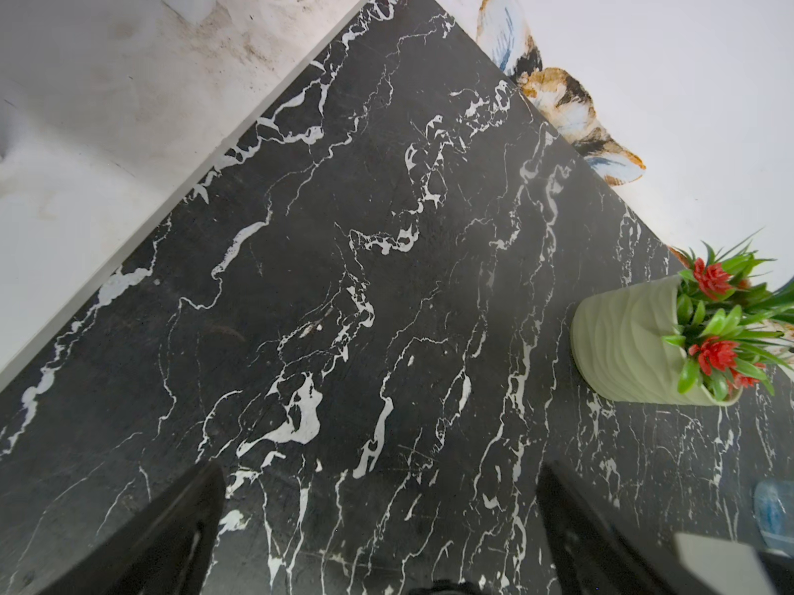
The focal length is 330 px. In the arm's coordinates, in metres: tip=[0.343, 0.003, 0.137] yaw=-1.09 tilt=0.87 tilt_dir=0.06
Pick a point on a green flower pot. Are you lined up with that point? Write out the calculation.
Green flower pot: pixel (629, 366)
Where the gripper would land if it went straight down: (293, 438)
Gap right in the image ≈ 0.263 m
Gap up in the image ≈ 0.046 m
Image right, in the arm's axes = (cos(yaw), sin(yaw)) = (cos(-1.09), sin(-1.09)) = (0.462, -0.887)
Image up, in the arm's axes = (-sin(yaw), cos(yaw)) = (0.887, 0.462)
Move = gap right × image right + gap up × image up = 0.263 × (0.462, -0.887) + 0.046 × (0.887, 0.462) = (0.162, -0.212) m
Goal = tip + move = (0.343, 0.003) + (0.162, -0.212) = (0.505, -0.209) m
Length of the move = √(0.162² + (-0.212)²) = 0.267 m
Lined up (within 0.02 m)? 0.267 ≥ 0.02, so no
